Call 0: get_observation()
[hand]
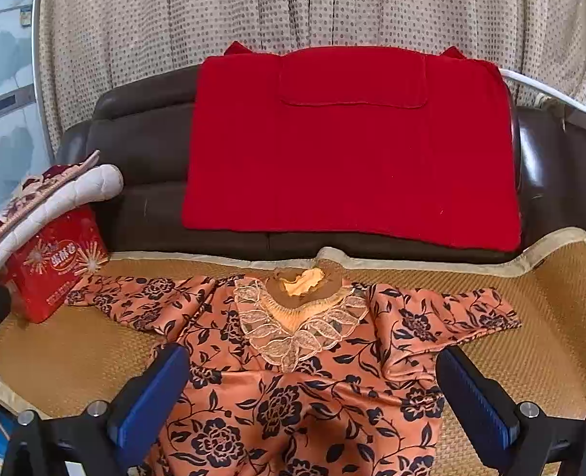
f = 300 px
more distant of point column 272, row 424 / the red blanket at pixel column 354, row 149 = the red blanket at pixel column 354, row 149
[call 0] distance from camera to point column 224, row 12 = 82 cm
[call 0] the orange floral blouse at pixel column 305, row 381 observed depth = 35 cm
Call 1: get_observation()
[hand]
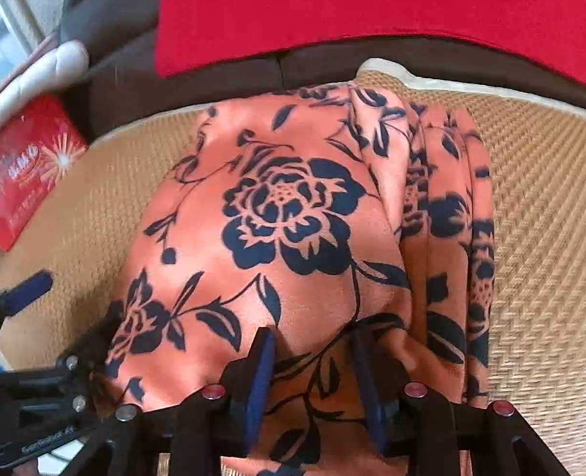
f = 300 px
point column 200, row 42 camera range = 40 cm
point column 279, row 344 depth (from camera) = 12 cm
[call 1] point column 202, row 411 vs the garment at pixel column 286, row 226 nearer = point column 202, row 411
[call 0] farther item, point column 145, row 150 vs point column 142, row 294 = point column 145, row 150
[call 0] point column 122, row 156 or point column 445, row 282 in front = point column 445, row 282
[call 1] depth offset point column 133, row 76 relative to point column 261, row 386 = 39 cm
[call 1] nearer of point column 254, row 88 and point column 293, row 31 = point column 293, row 31
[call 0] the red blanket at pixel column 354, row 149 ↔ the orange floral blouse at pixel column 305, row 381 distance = 55 cm
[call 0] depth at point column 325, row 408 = 31 cm
